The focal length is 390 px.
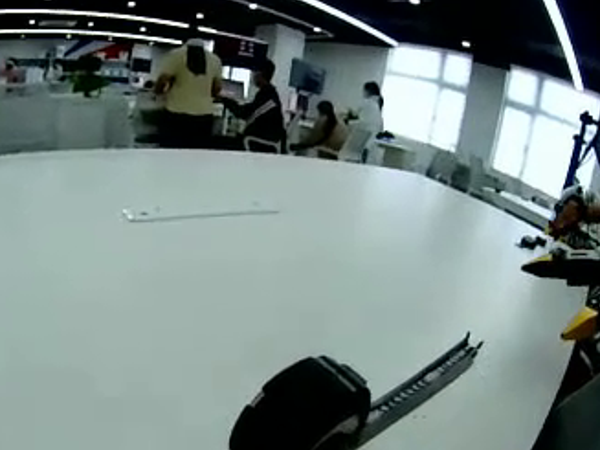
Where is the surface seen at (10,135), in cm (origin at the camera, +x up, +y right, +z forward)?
(32.9, -90.6, 97.7)

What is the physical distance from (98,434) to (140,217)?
396mm

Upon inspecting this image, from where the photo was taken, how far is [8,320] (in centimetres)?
26.7

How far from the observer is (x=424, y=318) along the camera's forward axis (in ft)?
1.492

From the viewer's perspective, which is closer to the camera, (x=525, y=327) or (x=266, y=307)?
(x=266, y=307)

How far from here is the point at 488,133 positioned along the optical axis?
5404 millimetres

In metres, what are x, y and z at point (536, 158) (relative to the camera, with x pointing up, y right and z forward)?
(1.051, 3.498, 4.880)

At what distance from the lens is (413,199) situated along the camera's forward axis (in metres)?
1.131

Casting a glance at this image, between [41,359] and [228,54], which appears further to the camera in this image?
[228,54]

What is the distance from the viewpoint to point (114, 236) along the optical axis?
18.70 inches

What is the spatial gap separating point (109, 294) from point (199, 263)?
128mm

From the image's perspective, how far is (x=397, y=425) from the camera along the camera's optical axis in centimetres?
27.6

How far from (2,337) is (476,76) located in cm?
656.4

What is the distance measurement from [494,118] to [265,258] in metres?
5.963

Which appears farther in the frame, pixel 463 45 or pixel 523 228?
pixel 463 45

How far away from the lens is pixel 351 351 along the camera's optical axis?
1.172 feet

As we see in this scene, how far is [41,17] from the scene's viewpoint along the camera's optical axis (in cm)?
455.1

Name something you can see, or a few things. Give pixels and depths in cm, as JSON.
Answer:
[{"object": "case", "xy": [296, 432], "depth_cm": 17.5}]
